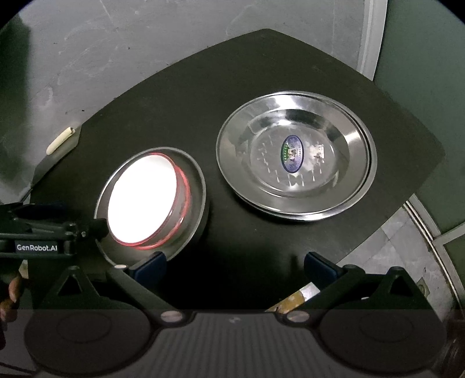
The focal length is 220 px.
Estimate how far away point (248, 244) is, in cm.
21.0
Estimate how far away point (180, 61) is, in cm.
37.7
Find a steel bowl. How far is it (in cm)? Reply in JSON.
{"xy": [196, 191], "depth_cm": 17.2}
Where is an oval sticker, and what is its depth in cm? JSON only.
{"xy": [296, 157], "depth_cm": 22.1}
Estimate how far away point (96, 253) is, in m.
0.228
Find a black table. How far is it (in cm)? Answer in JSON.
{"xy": [232, 96], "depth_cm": 29.7}
